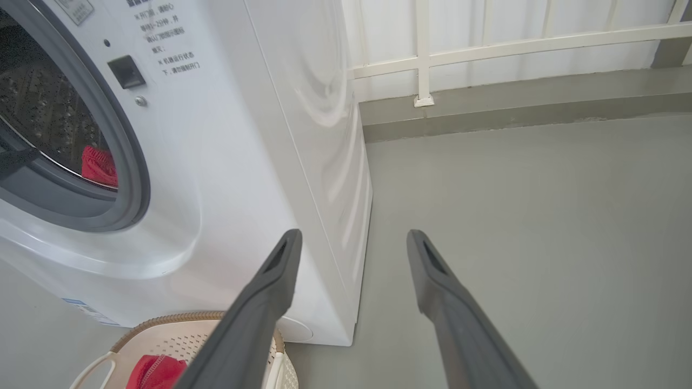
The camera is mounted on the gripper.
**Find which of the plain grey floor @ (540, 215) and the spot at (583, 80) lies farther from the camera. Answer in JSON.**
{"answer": "spot at (583, 80)"}

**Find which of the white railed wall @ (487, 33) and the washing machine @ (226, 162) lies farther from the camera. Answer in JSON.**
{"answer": "white railed wall"}

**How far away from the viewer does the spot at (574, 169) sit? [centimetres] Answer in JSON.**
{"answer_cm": 67.2}

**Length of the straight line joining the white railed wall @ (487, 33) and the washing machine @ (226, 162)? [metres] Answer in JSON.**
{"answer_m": 1.044}

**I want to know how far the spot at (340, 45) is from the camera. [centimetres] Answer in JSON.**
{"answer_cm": 46.1}

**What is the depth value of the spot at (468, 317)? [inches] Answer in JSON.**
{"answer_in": 2.5}

